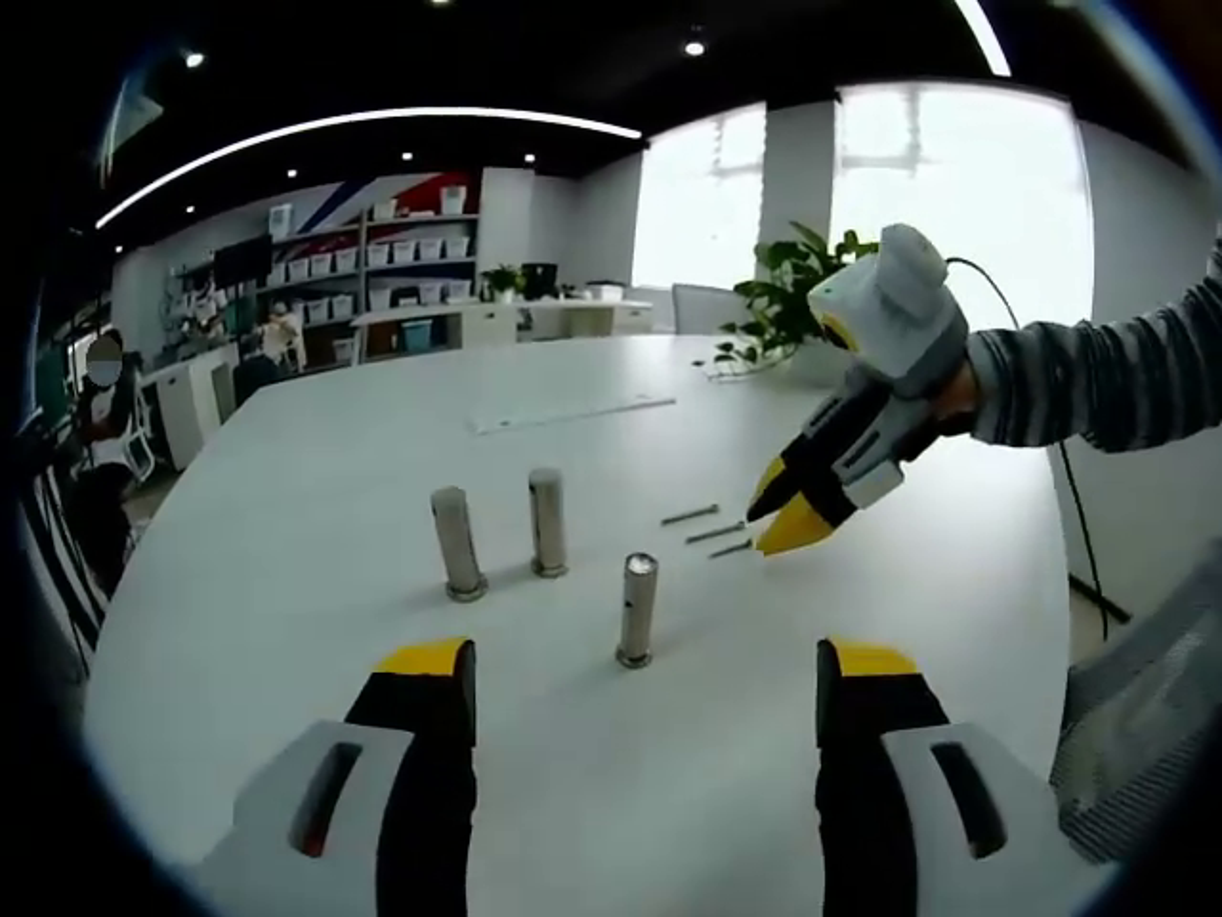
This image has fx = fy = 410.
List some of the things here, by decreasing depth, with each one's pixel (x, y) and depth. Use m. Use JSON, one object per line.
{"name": "white storage bin", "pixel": [430, 291], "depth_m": 4.255}
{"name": "white storage bin", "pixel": [453, 199], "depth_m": 3.953}
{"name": "white storage bin", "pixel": [403, 251], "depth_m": 3.854}
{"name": "white storage bin", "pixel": [377, 255], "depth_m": 3.703}
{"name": "white storage bin", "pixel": [342, 306], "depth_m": 3.674}
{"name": "white storage bin", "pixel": [346, 260], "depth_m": 3.515}
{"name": "white storage bin", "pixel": [317, 310], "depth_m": 3.515}
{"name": "white storage bin", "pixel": [321, 264], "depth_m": 3.349}
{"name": "green potted plant", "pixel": [505, 279], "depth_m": 3.028}
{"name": "gray office chair", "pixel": [697, 310], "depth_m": 1.681}
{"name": "green potted plant", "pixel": [779, 325], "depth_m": 0.762}
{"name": "silver metal cylinder", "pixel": [545, 484], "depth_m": 0.216}
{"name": "silver metal cylinder", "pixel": [449, 505], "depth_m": 0.190}
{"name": "silver metal cylinder", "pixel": [640, 570], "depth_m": 0.161}

